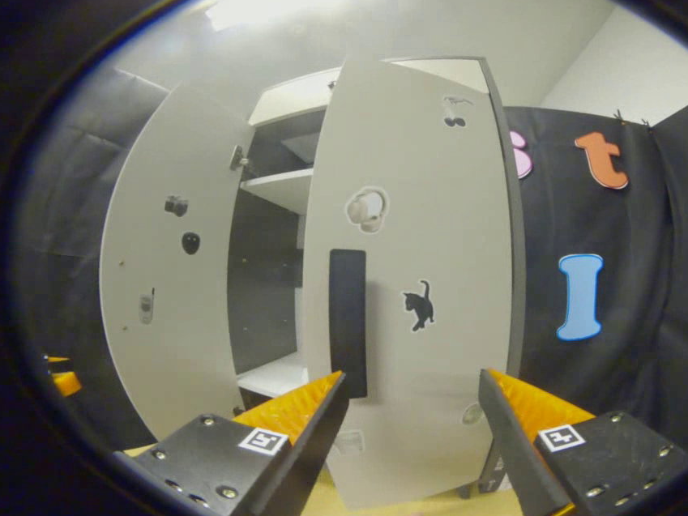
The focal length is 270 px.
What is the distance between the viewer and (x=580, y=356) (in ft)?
1.71

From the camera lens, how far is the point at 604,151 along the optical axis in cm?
48.7

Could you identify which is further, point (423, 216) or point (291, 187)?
point (291, 187)

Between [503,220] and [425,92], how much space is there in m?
0.23

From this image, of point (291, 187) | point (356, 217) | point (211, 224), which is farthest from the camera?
point (291, 187)

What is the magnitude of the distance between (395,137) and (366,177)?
7.3 centimetres

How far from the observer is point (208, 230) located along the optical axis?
419 millimetres

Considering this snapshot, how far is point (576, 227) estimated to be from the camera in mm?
564

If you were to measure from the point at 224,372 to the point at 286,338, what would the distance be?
27.0 cm

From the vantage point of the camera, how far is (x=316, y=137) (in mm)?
591

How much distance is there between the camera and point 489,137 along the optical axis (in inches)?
11.46

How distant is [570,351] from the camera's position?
0.54 metres

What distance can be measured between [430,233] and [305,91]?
1.675 feet

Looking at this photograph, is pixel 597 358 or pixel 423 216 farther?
pixel 597 358

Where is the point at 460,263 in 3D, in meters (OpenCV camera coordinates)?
(0.127, 0.007, 0.264)

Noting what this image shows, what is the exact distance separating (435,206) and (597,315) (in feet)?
2.54

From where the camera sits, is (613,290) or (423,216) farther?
(613,290)

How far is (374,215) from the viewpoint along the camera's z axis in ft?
0.84

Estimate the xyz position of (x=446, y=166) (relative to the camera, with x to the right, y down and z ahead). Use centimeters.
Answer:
(11.6, -12.6, 27.3)

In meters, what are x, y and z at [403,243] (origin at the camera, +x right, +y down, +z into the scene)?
(0.059, -0.017, 0.256)

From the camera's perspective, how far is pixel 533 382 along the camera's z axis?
23.27 inches

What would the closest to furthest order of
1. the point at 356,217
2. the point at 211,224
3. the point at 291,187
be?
the point at 356,217
the point at 211,224
the point at 291,187

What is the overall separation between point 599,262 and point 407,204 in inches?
30.01
